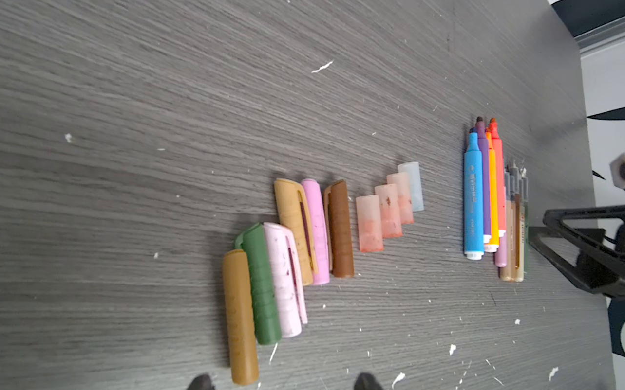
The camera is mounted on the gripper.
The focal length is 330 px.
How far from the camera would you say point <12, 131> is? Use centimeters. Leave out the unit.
11.5
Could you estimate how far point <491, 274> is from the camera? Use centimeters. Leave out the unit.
35.3
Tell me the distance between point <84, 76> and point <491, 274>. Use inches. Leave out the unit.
14.8
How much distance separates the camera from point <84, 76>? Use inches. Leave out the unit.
5.3
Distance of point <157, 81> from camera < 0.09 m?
no
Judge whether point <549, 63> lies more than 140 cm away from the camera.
no
